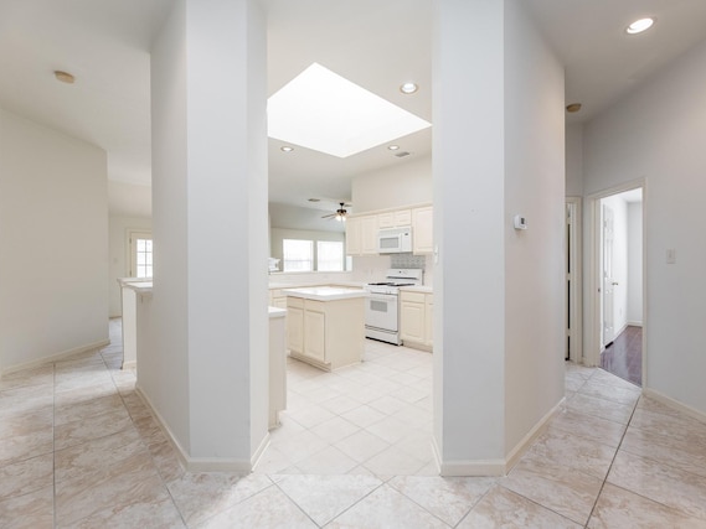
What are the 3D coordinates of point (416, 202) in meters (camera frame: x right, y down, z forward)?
(1.00, -0.97, 5.29)

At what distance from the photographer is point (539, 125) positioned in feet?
7.30

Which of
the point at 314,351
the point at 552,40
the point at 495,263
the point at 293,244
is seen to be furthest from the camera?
the point at 293,244

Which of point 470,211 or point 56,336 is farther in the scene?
point 56,336

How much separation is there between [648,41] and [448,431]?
3.07 metres

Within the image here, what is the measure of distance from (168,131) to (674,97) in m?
3.85

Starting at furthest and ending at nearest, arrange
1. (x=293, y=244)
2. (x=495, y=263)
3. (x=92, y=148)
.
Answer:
1. (x=293, y=244)
2. (x=92, y=148)
3. (x=495, y=263)

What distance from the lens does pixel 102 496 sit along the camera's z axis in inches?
71.3

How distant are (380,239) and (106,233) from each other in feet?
12.7

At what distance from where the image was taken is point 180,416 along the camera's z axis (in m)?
2.13

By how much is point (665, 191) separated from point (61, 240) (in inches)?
254

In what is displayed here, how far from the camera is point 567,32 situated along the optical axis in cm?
229

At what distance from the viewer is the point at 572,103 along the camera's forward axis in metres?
3.24

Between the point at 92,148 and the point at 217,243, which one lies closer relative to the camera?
the point at 217,243

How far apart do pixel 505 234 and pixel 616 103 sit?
265cm

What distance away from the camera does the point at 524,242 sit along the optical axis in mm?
2072

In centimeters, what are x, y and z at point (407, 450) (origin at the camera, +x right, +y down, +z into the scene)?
(35, 116, 212)

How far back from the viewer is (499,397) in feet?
6.15

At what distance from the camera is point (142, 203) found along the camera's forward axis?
7701mm

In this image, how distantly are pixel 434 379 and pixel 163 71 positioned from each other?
2.68 meters

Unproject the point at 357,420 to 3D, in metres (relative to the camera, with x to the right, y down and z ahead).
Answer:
(0.04, 1.16, 2.54)

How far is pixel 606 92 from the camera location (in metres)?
3.05

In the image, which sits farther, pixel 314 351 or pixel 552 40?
pixel 314 351
